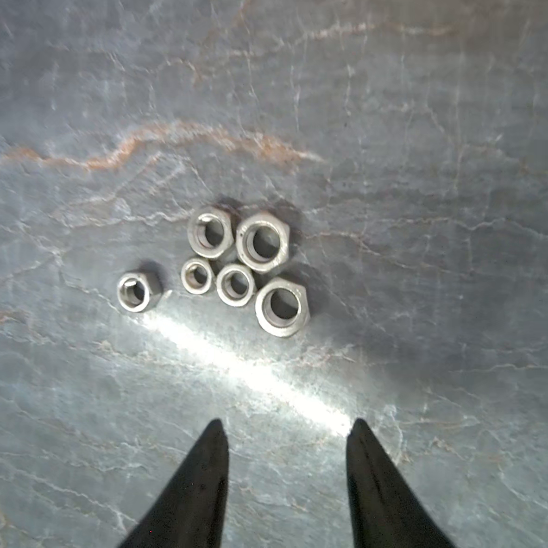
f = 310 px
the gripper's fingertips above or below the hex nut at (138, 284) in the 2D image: Below.
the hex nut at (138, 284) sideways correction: Left by 75 millimetres.
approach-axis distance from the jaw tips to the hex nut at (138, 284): 75 millimetres.
